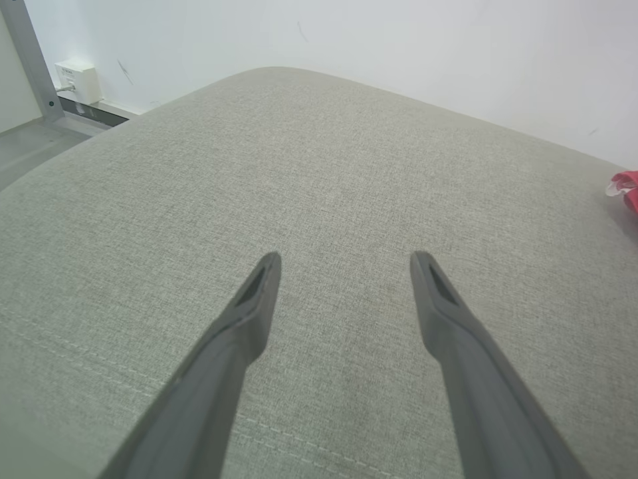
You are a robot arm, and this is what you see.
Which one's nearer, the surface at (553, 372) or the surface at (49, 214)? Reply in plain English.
The surface at (553, 372) is nearer the lens.
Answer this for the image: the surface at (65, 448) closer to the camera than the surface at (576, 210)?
Yep
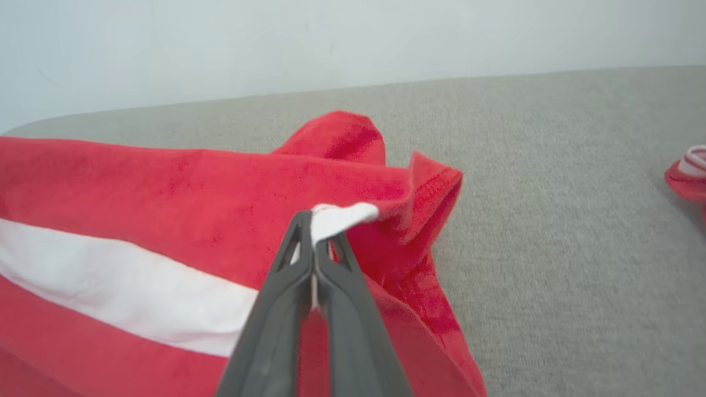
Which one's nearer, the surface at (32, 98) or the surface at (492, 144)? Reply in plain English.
The surface at (492, 144) is nearer the lens.
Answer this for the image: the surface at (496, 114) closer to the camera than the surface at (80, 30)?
Yep
